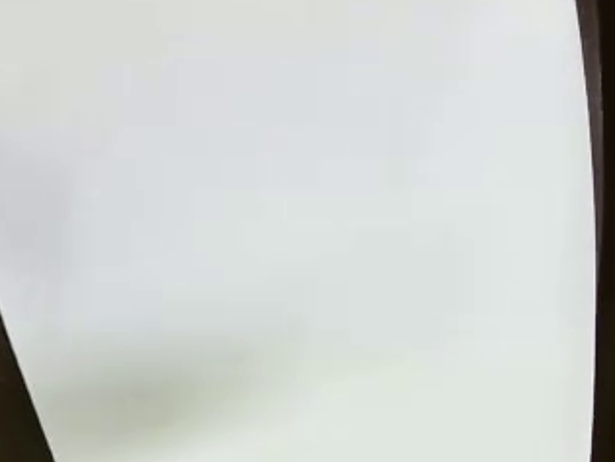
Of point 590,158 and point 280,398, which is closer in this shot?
point 280,398

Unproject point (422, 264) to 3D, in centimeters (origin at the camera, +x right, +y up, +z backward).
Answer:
(3.7, -1.0, -22.4)

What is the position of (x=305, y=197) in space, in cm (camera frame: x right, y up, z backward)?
(0.0, 0.9, -19.8)

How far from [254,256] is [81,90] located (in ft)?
0.21

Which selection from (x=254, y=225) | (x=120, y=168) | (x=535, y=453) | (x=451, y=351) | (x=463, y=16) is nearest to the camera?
(x=120, y=168)

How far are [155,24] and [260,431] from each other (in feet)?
0.40

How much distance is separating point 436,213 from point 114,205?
102mm

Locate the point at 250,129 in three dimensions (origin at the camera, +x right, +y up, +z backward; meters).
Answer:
(-0.015, 0.027, -0.185)

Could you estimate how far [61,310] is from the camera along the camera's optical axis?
170mm

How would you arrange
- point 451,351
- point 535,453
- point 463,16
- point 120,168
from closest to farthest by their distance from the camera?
point 120,168
point 463,16
point 451,351
point 535,453

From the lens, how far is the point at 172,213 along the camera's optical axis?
180 mm

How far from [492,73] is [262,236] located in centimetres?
9.5

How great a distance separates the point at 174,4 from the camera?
0.551 ft

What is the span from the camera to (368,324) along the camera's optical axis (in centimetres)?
21.9

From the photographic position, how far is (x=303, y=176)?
196mm

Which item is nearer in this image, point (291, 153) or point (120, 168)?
point (120, 168)

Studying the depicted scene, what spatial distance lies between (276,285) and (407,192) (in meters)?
0.05

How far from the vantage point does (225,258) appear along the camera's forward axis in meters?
0.19

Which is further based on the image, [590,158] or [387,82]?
[590,158]

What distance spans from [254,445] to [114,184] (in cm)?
9.2

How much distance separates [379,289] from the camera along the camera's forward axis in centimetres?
21.8

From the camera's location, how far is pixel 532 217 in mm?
244

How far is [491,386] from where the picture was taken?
0.834 feet
